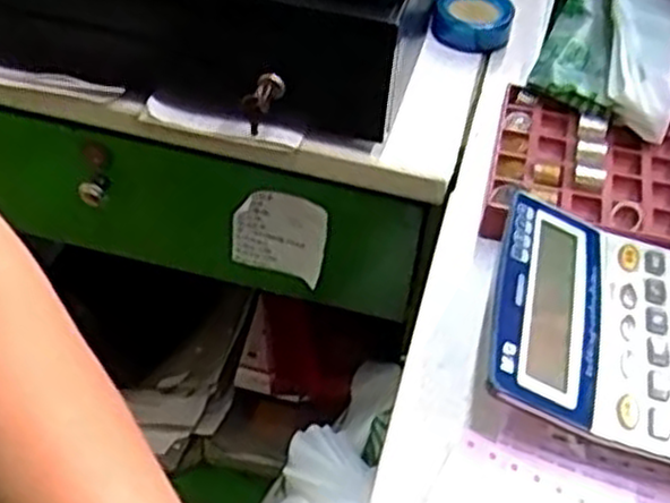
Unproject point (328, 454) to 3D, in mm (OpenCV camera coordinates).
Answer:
(-6, 187, 791)

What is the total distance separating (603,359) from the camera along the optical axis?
49.2 cm

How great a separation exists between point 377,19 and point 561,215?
176 mm

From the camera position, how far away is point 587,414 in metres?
0.464

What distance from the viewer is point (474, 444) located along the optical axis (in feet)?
1.540

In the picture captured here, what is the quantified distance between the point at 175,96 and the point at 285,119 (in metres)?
0.087

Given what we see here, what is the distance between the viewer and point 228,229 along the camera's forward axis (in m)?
0.749

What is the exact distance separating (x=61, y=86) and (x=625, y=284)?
0.445 m

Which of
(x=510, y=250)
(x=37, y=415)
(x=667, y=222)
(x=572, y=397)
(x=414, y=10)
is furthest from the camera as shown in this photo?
(x=414, y=10)

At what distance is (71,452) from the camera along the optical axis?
314mm

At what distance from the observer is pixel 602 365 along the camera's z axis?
48.9cm

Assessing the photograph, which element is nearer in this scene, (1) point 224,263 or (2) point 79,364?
(2) point 79,364

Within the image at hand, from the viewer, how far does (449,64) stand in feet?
2.492

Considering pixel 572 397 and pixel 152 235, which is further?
pixel 152 235

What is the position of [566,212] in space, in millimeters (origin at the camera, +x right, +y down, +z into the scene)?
(153, -26, 571)

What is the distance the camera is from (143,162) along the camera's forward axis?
28.39 inches

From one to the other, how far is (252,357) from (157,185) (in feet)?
1.408

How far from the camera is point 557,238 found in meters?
0.550

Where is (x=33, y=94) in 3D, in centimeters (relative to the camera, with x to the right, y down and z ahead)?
(-24.1, -12.5, 68.8)

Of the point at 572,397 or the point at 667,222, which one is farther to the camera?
the point at 667,222

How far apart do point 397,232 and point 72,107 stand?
306 mm

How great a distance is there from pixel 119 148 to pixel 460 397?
0.376m

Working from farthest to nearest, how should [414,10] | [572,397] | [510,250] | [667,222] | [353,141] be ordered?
[414,10], [353,141], [667,222], [510,250], [572,397]
